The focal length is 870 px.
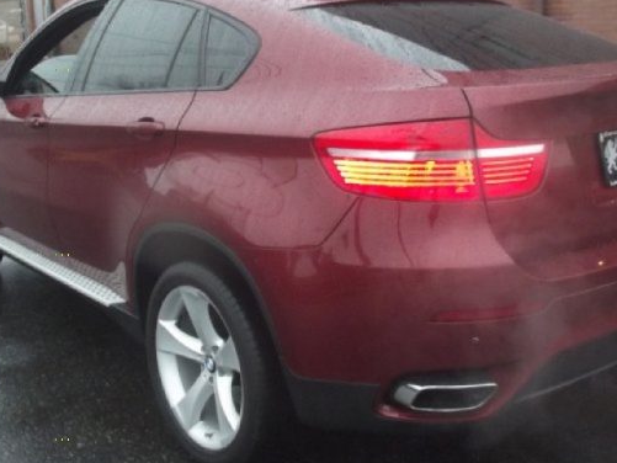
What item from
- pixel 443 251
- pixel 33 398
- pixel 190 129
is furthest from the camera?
pixel 33 398

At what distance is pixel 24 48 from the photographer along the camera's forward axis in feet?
13.6

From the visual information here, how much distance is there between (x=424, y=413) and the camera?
2412 millimetres

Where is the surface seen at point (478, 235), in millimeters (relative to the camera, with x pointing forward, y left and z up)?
(2290, -445, -11)

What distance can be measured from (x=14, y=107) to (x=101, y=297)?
1.26m

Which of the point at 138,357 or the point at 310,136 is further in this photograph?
the point at 138,357

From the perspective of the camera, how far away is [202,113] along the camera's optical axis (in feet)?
9.27

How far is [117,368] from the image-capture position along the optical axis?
3.80 m

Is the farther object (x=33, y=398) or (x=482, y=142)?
(x=33, y=398)

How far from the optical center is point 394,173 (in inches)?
90.7

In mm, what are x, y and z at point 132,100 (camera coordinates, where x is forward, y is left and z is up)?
(3244, 660, 492)

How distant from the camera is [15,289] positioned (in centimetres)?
488

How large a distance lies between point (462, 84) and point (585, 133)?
413mm

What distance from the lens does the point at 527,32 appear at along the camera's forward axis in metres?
3.03

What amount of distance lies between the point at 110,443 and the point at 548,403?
1648 mm

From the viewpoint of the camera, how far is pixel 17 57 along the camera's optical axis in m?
4.17

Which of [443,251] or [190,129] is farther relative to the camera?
[190,129]

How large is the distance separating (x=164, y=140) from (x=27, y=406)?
4.12ft

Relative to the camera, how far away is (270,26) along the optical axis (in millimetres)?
2790

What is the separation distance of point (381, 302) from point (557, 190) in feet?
1.93

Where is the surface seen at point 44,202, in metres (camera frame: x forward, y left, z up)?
(3.82, 1.16, 0.13)

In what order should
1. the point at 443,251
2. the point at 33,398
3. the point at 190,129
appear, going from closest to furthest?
the point at 443,251 → the point at 190,129 → the point at 33,398

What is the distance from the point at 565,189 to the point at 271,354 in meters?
0.98
